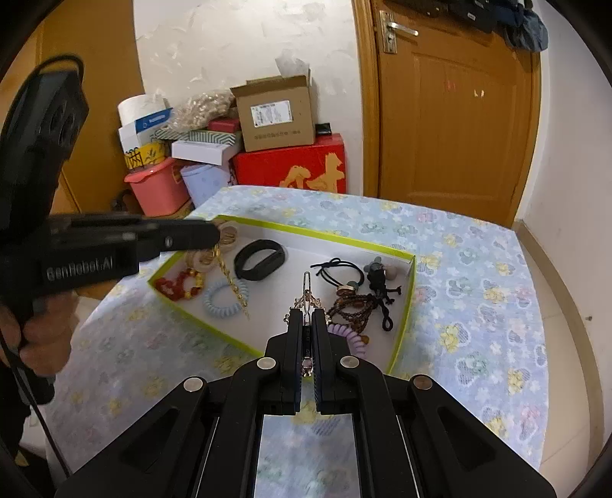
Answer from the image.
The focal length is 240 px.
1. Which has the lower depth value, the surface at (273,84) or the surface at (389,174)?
the surface at (273,84)
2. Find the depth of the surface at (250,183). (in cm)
83.0 cm
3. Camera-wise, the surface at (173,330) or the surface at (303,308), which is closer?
the surface at (303,308)
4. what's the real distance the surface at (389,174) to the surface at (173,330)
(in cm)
93.8 cm
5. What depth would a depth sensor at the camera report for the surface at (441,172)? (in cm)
85.0 cm
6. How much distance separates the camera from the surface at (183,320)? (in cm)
23.7 cm
